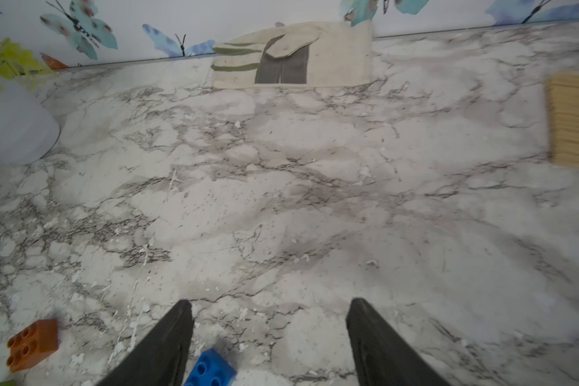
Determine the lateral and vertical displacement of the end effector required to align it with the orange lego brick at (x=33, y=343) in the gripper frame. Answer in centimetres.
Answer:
left by 23.5 centimetres, then down by 14.3 centimetres
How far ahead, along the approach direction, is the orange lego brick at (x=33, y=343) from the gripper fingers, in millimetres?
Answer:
around 70 millimetres
